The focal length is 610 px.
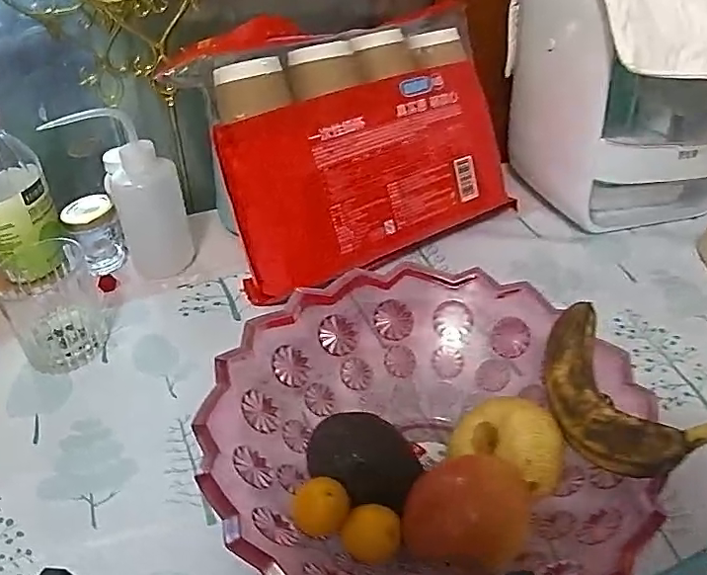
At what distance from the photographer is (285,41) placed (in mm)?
481

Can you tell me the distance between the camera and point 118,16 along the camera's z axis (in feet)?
1.751

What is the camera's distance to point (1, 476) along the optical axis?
374mm

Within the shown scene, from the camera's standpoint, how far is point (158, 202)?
0.519 m

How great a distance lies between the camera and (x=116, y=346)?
0.483m

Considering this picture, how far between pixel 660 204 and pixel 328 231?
0.388m

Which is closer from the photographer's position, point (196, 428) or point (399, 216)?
point (196, 428)

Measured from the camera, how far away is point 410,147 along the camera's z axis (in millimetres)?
525

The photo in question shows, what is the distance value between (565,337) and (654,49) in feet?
0.961

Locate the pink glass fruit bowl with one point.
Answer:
(382, 342)

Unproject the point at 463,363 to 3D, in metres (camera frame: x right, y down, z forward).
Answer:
(0.079, 0.052, 0.430)

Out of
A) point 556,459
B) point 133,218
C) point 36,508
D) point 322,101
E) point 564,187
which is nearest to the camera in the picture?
point 556,459

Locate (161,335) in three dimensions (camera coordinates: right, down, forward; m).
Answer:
(-0.161, 0.038, 0.492)

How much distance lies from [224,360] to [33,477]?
17.2 centimetres

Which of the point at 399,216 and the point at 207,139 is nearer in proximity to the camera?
the point at 399,216

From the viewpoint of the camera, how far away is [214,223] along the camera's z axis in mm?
632

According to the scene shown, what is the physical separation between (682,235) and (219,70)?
51.4 centimetres

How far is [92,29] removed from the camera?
540 millimetres
